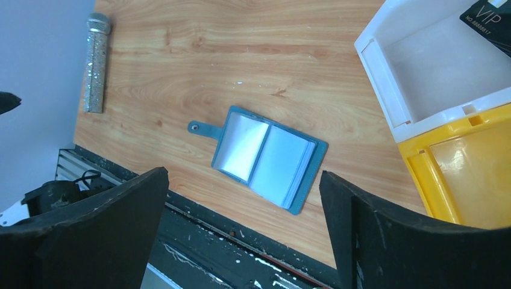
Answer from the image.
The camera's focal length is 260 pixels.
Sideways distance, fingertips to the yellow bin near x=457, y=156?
Right 20.9 cm

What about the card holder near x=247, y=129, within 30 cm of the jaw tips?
Yes

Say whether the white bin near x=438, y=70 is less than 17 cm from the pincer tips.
No

